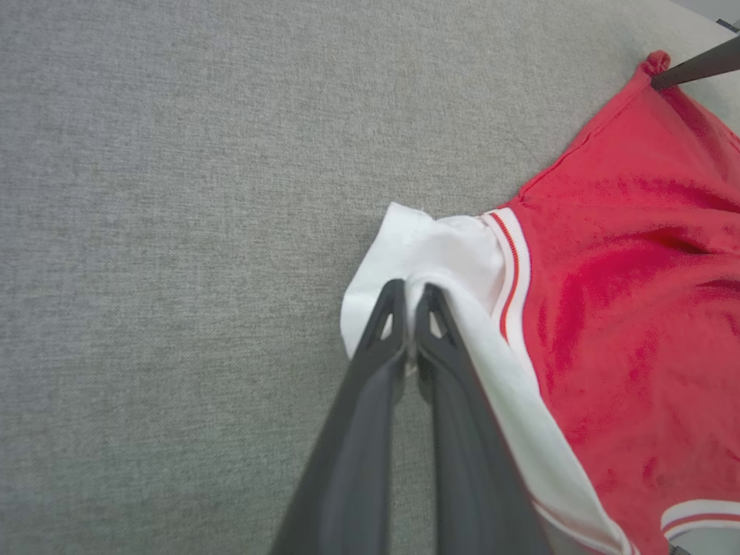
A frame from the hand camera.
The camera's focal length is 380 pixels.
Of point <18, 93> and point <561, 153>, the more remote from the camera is point <561, 153>.
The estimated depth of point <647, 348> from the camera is 197 millimeters.
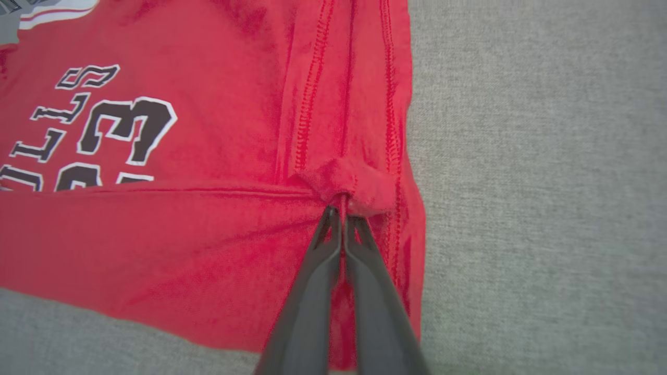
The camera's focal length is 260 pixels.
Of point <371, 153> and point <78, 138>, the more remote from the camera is point <78, 138>.
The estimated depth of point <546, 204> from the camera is 104 millimeters.
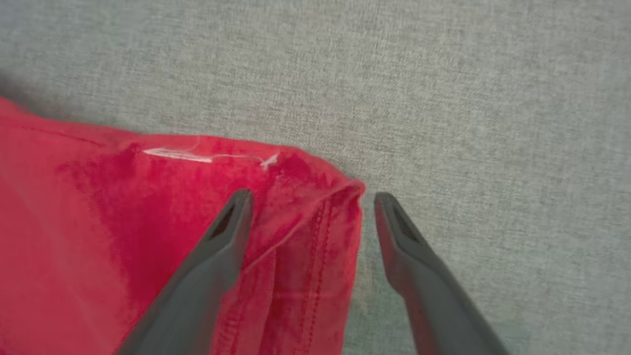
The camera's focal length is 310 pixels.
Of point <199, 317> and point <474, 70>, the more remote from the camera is point <474, 70>.
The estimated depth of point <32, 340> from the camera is 120 millimeters.
